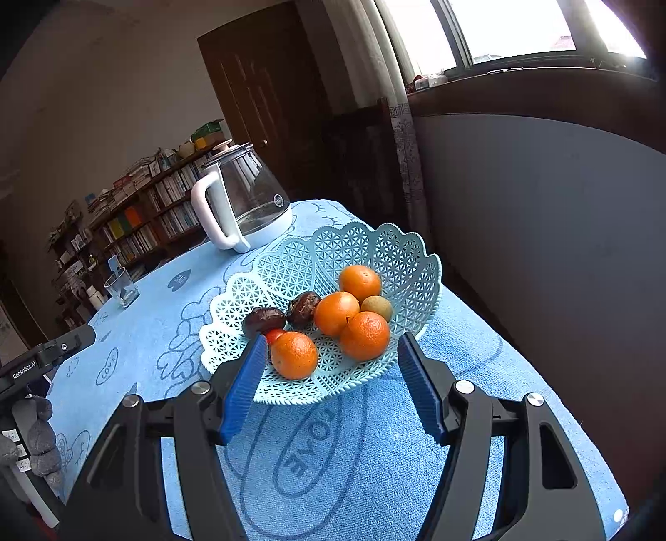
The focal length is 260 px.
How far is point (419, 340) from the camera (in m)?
0.193
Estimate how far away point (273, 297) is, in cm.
28.4
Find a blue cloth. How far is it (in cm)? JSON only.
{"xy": [348, 466], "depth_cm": 12.5}
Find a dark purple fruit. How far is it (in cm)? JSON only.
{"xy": [262, 320], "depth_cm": 21.9}
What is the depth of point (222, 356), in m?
0.199
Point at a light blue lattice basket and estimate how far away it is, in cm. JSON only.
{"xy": [311, 264], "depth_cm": 30.2}
